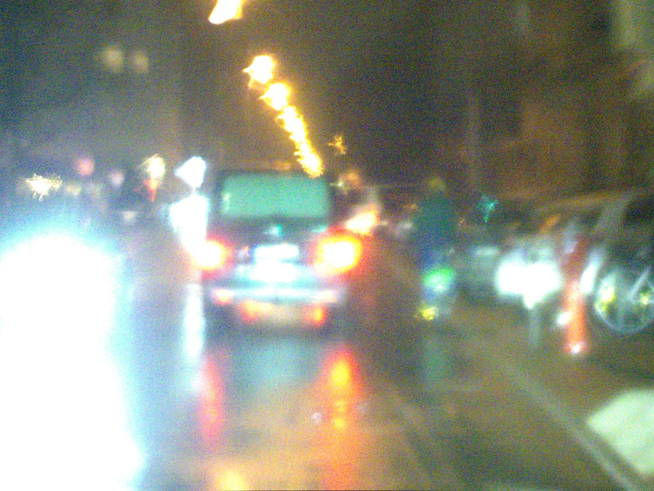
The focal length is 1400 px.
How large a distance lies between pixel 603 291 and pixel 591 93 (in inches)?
1132

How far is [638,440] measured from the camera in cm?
835

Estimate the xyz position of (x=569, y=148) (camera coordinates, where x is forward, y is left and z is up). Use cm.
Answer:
(4824, -835, 331)

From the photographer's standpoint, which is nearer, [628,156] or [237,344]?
[237,344]

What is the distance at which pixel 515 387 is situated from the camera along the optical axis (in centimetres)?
1068

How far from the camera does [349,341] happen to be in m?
16.8

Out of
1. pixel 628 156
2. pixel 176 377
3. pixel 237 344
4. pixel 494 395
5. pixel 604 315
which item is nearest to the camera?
pixel 494 395

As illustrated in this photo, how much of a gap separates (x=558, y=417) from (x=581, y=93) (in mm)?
34128

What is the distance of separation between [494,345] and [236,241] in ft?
13.4

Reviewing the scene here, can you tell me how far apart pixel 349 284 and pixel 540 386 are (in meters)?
6.21

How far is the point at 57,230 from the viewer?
16251 mm

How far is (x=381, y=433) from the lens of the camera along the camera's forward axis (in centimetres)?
859

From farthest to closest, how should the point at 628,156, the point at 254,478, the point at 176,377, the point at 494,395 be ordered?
1. the point at 628,156
2. the point at 176,377
3. the point at 494,395
4. the point at 254,478

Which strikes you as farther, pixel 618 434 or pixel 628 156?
pixel 628 156

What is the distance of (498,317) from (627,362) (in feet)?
7.64

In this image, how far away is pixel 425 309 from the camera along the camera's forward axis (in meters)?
16.7

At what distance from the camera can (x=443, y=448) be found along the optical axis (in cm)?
821

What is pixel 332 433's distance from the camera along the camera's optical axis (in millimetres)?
8445

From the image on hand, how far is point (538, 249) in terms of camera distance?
1663cm

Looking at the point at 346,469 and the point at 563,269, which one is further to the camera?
the point at 563,269

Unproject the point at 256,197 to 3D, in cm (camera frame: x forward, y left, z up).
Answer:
(1661, 84, 57)

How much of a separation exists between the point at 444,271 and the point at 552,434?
310 inches

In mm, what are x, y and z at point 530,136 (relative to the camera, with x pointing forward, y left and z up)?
(57926, -8416, 4469)
